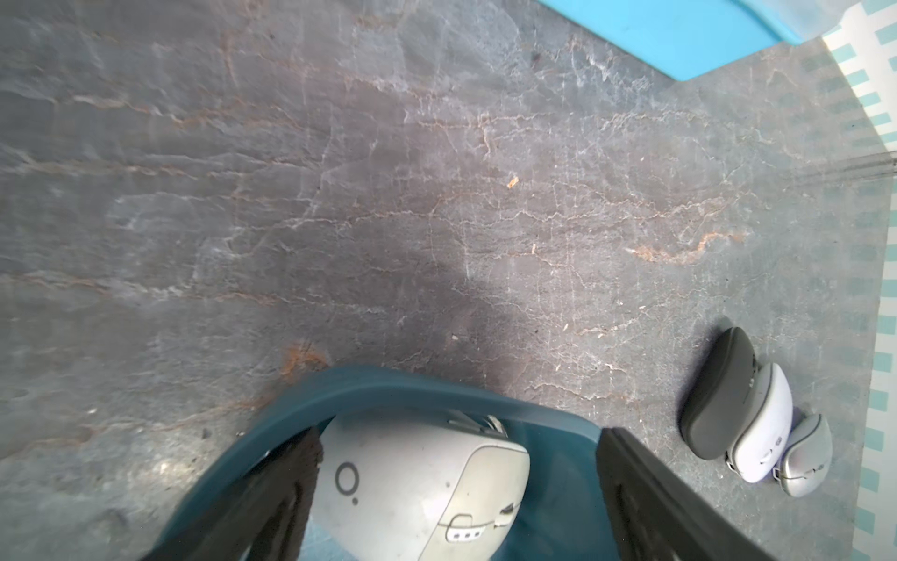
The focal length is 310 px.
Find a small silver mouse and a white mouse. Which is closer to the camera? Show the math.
Small silver mouse: pixel (805, 462), depth ≈ 33.0 cm
White mouse: pixel (755, 450), depth ≈ 28.0 cm
Depths: 28.0 < 33.0
Closer to the camera: white mouse
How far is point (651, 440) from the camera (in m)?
0.245
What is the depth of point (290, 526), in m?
0.085
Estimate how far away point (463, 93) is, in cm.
16.9
